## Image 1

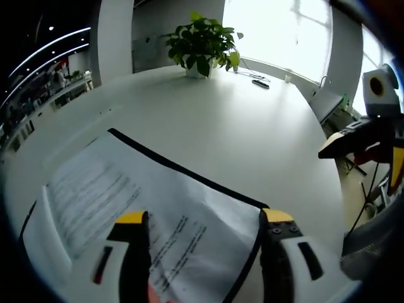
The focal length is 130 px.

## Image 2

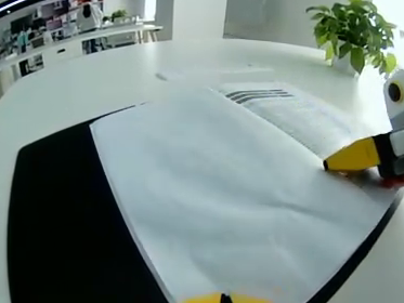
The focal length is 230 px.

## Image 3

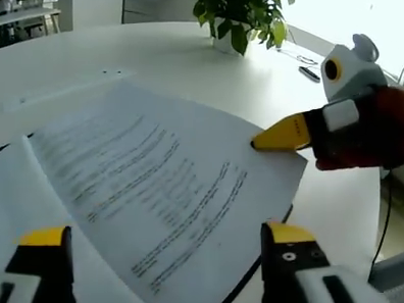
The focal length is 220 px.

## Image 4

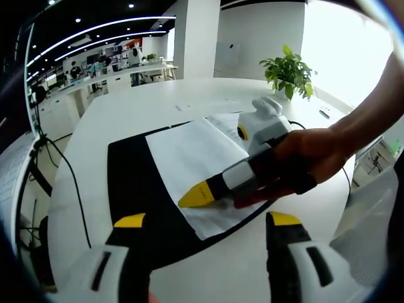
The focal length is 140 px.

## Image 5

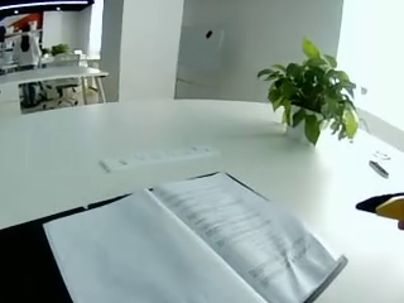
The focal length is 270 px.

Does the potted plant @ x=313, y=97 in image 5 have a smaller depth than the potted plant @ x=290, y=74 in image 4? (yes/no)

no

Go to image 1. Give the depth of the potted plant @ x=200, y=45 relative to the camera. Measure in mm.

436

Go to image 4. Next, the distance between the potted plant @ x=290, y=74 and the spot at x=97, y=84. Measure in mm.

6009

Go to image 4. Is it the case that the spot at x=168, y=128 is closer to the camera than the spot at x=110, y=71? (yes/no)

yes

